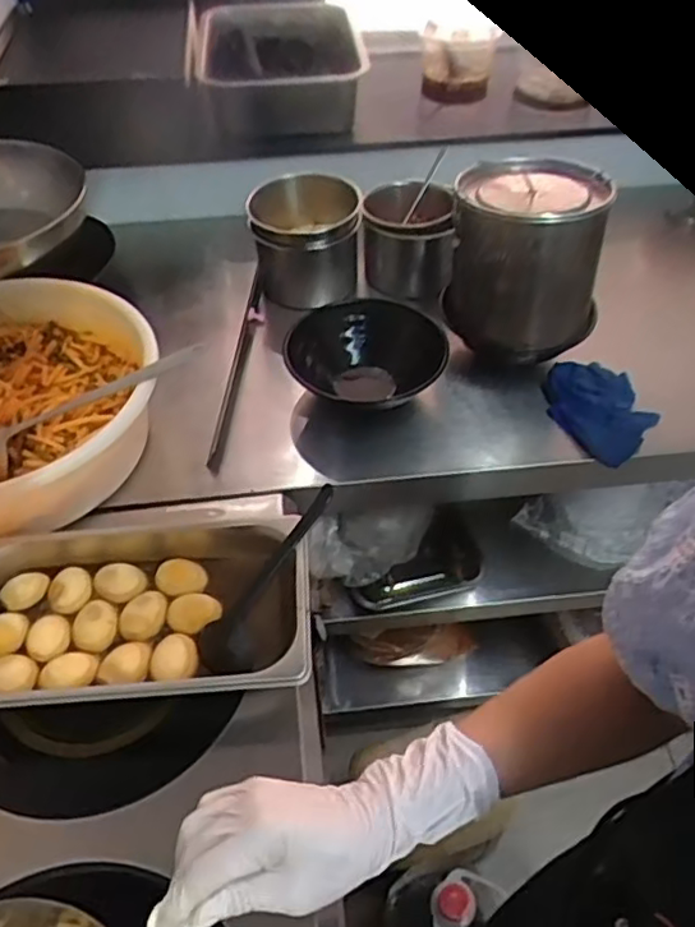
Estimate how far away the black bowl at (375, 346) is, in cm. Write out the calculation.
Edge pixels: (282, 353), (449, 353)
True size ≈ 20.9 cm
Size in the image = 449 − 282 = 167 px
Focal length ≈ 740 px
Depth = focal length × true size ÷ size in the image = 740 × 20.9 ÷ 167 = 92.6 cm
